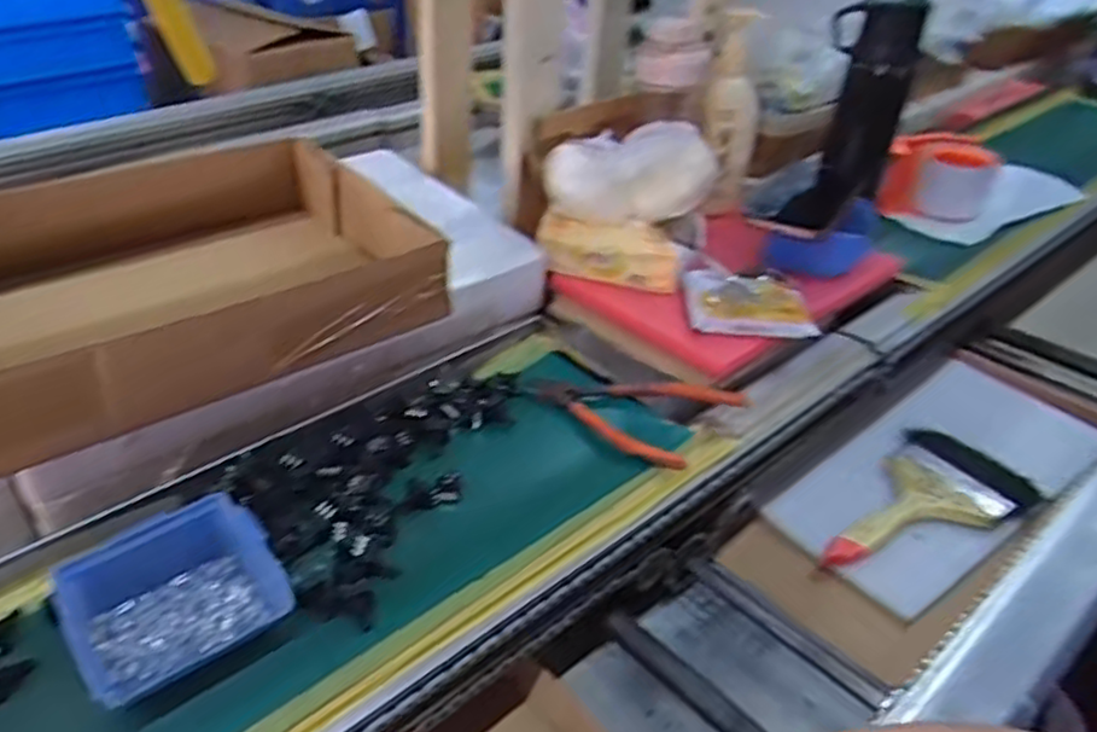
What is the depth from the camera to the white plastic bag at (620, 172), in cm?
69.7
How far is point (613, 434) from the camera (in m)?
0.60
